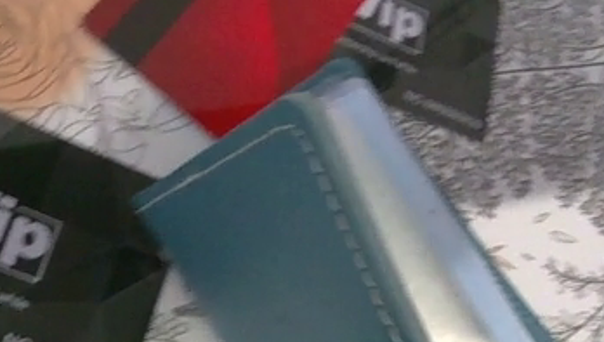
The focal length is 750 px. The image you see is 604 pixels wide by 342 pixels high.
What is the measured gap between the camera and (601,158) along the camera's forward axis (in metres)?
0.255

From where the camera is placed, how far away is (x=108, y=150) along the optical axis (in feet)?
0.592

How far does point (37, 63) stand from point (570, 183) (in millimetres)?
165

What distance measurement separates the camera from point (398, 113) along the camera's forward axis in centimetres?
22.2

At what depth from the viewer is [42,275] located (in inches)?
6.49

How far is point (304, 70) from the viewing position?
21.1 centimetres

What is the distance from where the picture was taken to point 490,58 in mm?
244

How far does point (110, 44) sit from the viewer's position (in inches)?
7.43

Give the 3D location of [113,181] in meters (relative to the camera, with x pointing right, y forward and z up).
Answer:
(-0.045, 0.179, -0.003)

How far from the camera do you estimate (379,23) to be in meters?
0.228

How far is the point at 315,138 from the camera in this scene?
10.2cm

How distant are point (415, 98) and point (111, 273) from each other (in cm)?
10.5

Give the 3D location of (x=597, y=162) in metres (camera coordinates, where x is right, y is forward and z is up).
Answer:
(0.096, 0.254, 0.002)

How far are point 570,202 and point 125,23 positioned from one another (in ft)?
0.480

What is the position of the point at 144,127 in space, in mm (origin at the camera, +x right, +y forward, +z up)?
(-39, 186, 10)
